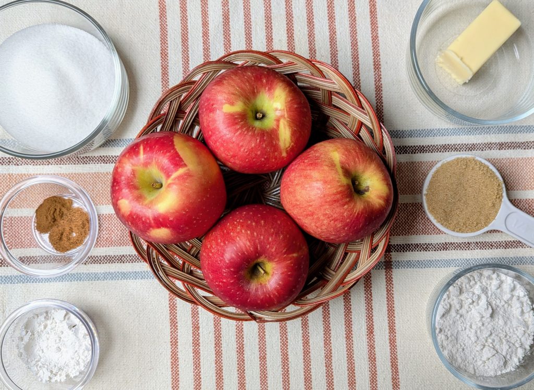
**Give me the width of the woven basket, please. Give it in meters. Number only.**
0.199

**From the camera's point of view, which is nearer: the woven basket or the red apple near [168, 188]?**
red apple

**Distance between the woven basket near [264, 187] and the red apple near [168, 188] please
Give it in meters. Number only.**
0.098

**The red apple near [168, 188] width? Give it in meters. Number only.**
0.078

